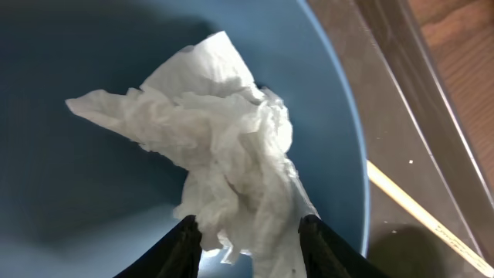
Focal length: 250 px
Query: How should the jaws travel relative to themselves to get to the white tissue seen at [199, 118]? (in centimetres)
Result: Left 2 cm, up 4 cm, forward 1 cm.
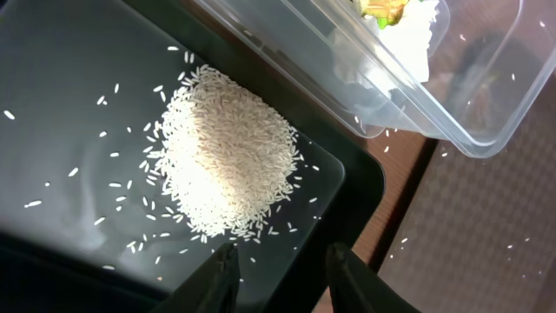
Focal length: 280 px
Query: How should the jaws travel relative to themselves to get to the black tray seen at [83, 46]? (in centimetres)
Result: Left 12 cm, up 6 cm, forward 11 cm.
